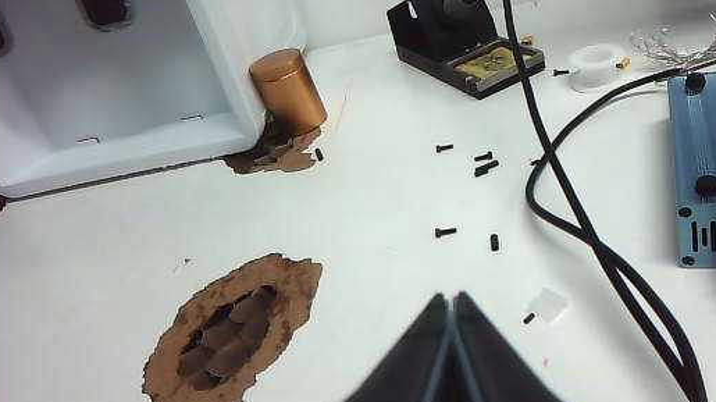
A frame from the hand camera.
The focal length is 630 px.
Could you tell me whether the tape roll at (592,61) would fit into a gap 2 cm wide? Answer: nope
